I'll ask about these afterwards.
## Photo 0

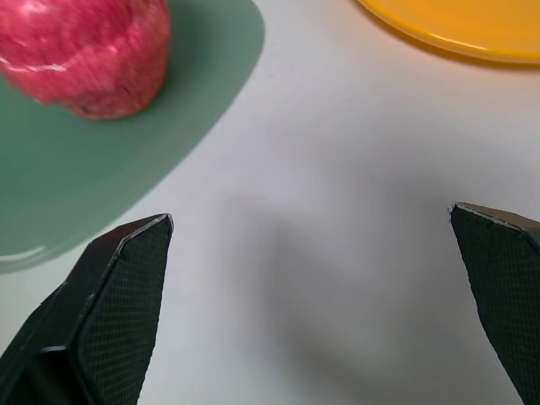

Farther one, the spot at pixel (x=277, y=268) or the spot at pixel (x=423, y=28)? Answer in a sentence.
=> The spot at pixel (x=423, y=28) lies farther out.
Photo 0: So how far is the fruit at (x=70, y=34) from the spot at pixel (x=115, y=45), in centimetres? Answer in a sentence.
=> The distance is about 1.5 centimeters.
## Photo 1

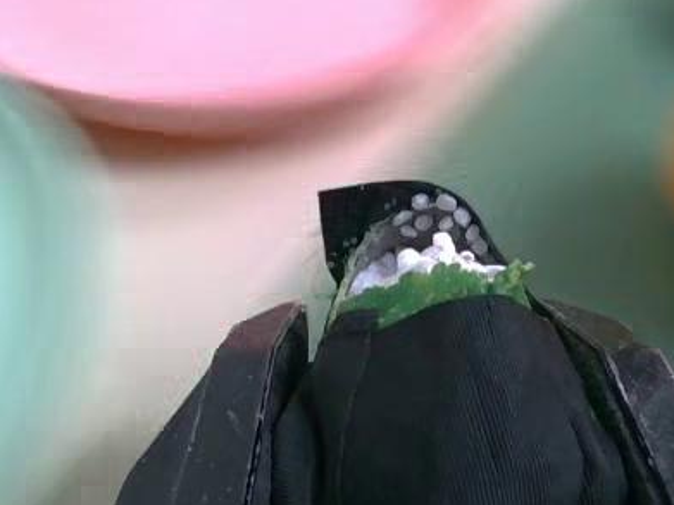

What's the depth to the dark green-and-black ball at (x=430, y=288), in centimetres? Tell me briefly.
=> Roughly 8.1 centimeters from the viewpoint.
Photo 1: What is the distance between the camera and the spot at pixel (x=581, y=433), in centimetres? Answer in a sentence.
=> It's 6.6 centimeters away.
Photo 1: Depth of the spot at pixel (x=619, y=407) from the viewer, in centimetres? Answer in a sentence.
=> It's about 7.0 centimeters away.
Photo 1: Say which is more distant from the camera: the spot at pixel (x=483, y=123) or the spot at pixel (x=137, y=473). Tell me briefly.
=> The spot at pixel (x=483, y=123).
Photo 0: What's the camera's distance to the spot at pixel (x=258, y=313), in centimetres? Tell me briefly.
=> Roughly 14.1 centimeters.
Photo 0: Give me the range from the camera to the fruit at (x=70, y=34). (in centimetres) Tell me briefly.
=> Approximately 13.5 centimeters.
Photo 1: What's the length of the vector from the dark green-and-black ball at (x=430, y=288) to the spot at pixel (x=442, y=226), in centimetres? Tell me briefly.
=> 1.8 centimeters
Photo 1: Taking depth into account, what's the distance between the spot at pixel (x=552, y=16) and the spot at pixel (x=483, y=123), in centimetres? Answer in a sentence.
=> They're about 6.7 centimeters apart.
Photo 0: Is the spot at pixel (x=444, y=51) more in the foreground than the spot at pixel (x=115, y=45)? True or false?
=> false
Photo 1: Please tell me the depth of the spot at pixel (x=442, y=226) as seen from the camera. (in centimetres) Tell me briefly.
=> 9.7 centimeters or so.
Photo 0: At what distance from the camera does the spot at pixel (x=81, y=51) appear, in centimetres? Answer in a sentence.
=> It's about 13.9 centimeters away.
